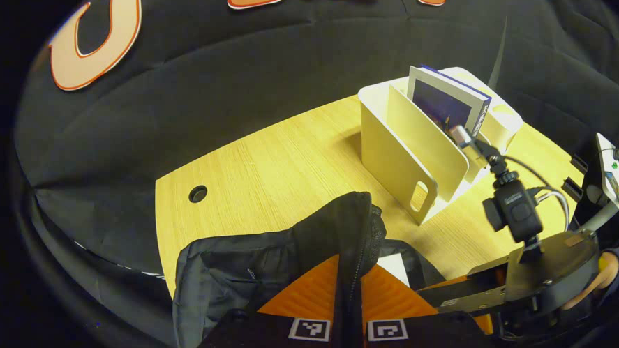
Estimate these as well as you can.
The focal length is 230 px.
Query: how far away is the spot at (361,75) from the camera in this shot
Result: 621 millimeters
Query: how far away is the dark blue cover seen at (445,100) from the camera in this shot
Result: 318 millimeters
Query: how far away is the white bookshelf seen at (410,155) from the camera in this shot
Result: 317 millimeters
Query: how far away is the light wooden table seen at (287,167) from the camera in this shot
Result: 538 millimeters
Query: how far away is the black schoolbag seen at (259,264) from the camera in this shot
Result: 339 millimeters
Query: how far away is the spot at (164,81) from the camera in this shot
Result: 371 millimeters
